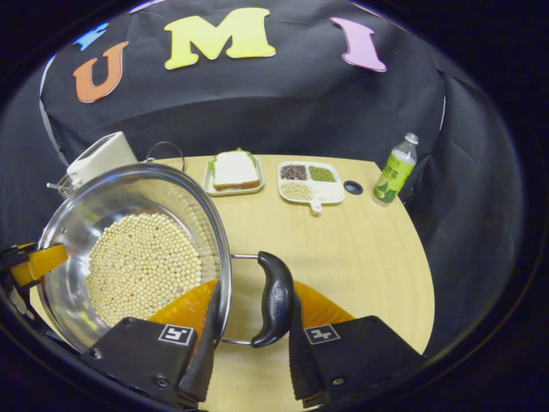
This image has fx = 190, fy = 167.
estimated depth of the point at (365, 286)	0.280 m.
deeper object, the point at (255, 111) vs the point at (380, 197)	The point at (255, 111).
the point at (312, 91) distance from lens	0.483 m.
less depth (the point at (349, 293) vs the point at (230, 141))	The point at (349, 293).
the point at (92, 232) camera depth	0.165 m.
